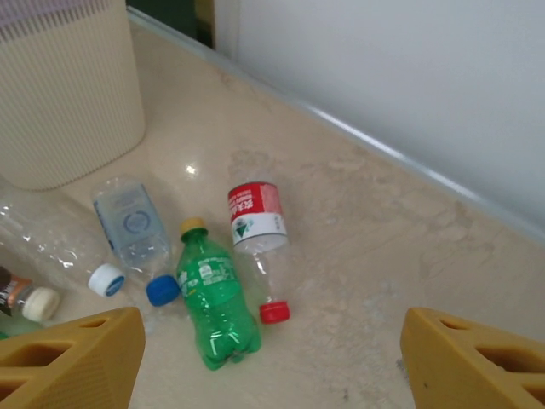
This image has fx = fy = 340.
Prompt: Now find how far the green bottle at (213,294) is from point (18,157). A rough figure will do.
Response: 28 cm

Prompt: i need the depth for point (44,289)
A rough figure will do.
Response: 34 cm

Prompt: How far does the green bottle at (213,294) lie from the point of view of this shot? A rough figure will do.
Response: 32 cm

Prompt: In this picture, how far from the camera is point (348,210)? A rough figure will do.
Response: 47 cm

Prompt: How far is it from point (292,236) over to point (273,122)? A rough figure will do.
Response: 22 cm

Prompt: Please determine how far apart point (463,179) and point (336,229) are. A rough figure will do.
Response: 29 cm

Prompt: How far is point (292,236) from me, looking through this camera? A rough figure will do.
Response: 44 cm

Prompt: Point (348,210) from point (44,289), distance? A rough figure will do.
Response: 37 cm

